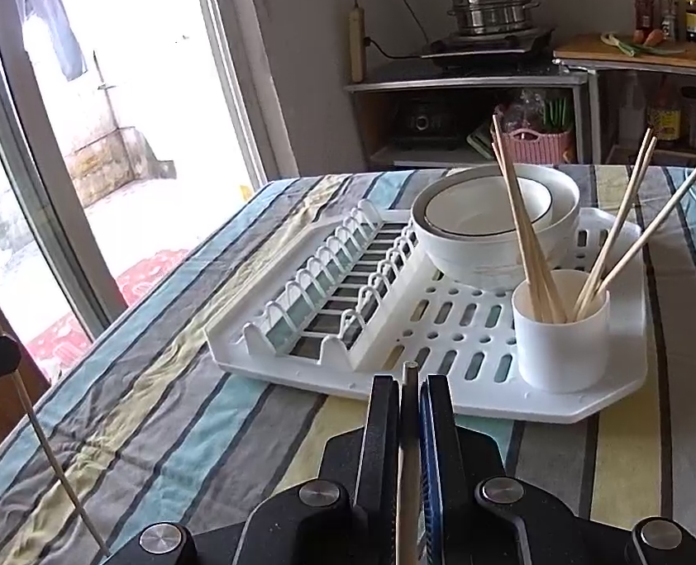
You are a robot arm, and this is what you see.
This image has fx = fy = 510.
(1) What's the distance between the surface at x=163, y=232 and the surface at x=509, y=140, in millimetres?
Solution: 2037 millimetres
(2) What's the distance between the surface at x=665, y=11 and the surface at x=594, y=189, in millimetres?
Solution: 1133 millimetres
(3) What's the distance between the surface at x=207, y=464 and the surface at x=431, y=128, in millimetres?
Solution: 1393 millimetres
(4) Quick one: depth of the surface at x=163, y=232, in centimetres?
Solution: 271 centimetres
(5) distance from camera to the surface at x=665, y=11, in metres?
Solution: 1.17 metres
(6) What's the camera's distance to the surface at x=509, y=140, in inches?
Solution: 52 inches
